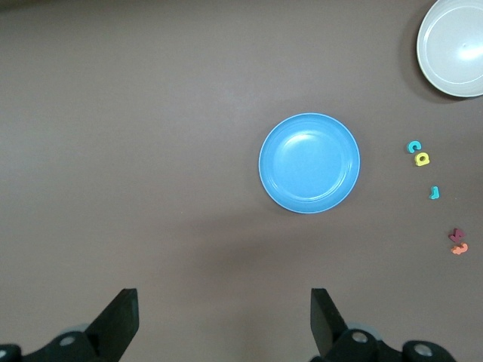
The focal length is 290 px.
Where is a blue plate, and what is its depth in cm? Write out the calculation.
Position in the image: (309, 162)
Opposite edges: (259, 163), (359, 163)
Apparent size = 359 - 259 = 100 px
True size ~ 19.6 cm
Depth = focal length * true size / apparent size = 290 * 19.6 / 100 = 56.8 cm
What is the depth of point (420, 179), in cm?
59.0
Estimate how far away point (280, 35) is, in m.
0.562
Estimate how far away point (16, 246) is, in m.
0.640
